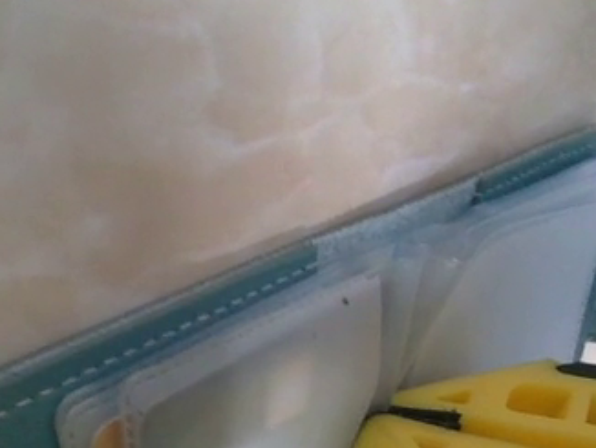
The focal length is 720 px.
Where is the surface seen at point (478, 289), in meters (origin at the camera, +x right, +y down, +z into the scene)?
(0.034, 0.013, 0.143)

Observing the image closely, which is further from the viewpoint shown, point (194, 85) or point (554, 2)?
point (554, 2)

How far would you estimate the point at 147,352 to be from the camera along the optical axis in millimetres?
91

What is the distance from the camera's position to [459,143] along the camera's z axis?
13.6 cm

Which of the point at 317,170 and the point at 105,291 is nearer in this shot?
the point at 105,291

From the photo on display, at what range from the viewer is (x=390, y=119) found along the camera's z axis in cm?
11.9

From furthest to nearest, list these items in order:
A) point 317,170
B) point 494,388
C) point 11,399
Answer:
point 494,388, point 317,170, point 11,399

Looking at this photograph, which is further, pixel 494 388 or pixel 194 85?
pixel 494 388

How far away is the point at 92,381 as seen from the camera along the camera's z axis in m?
0.085

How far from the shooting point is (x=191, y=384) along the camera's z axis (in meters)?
0.094

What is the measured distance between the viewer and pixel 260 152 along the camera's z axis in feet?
0.326

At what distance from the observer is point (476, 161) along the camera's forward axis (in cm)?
14.3

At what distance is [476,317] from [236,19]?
0.083 meters

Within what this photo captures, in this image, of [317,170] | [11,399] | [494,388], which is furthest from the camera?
[494,388]

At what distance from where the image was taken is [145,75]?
3.23 inches

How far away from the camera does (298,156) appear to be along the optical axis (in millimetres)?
105

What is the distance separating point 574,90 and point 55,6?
12.4 centimetres

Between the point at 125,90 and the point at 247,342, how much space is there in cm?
3.9

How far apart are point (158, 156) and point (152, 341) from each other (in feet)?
0.079

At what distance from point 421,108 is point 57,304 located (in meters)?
0.070

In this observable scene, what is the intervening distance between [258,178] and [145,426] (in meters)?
0.037

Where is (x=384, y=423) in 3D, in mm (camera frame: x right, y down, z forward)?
(15, 34, 124)

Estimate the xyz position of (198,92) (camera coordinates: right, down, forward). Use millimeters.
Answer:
(-12, -16, 88)
